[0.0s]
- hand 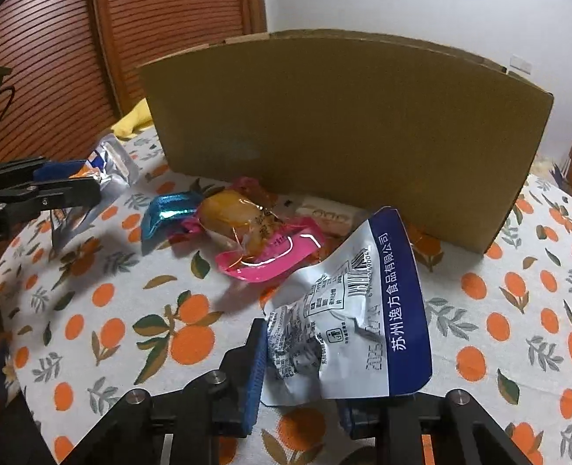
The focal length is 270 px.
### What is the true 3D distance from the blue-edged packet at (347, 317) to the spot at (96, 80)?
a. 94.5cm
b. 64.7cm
a

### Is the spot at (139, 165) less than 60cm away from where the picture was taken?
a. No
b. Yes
b

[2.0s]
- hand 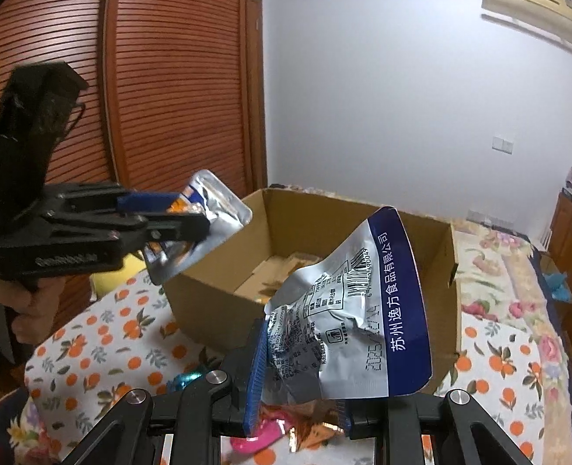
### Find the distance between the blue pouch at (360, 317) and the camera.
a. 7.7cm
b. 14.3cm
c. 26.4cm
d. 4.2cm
a

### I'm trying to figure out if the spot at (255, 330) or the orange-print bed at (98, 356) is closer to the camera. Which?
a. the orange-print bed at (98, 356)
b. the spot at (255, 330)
b

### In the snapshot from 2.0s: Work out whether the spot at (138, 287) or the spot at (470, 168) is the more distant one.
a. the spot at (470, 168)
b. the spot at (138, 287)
a

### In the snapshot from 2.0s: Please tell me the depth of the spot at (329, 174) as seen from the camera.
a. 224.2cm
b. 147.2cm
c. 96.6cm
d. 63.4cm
a

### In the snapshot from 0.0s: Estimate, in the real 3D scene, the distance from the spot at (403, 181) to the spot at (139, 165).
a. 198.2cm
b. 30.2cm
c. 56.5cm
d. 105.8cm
b

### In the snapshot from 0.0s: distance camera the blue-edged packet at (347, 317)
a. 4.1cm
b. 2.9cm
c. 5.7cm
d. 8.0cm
d

